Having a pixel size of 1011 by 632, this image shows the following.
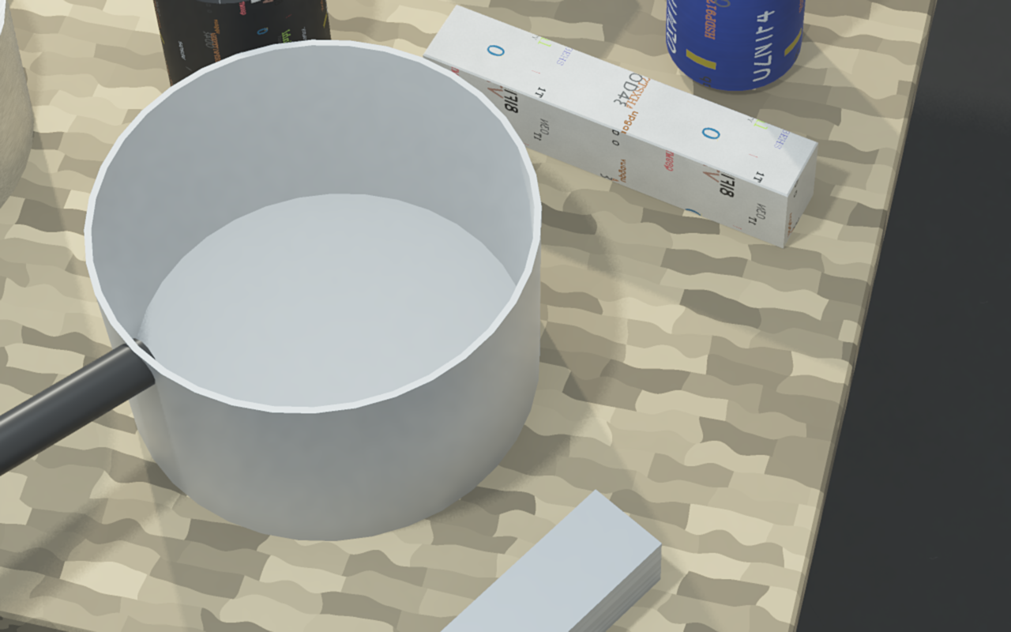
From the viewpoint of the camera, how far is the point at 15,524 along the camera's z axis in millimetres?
1312

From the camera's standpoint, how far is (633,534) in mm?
1262

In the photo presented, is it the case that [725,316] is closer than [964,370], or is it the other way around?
[725,316]

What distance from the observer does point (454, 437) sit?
1264 millimetres

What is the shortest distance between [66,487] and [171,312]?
0.335 ft

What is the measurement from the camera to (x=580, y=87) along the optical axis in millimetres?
1386

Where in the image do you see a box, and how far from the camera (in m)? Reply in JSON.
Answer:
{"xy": [634, 127], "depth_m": 1.372}

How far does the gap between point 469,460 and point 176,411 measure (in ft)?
0.449

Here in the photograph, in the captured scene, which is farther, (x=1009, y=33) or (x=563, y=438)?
(x=1009, y=33)

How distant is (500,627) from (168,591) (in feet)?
0.517

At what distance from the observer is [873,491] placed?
228.6cm

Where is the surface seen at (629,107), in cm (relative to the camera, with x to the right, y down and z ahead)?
(5.9, -10.0, 137.9)

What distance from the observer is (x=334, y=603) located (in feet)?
4.215

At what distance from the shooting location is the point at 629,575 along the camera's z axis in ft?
4.110

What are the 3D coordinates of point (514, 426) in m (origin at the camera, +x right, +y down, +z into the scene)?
(0.004, 0.050, 1.316)

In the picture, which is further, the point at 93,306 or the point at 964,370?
the point at 964,370

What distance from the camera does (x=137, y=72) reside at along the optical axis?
1455mm

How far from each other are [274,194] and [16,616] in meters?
0.246
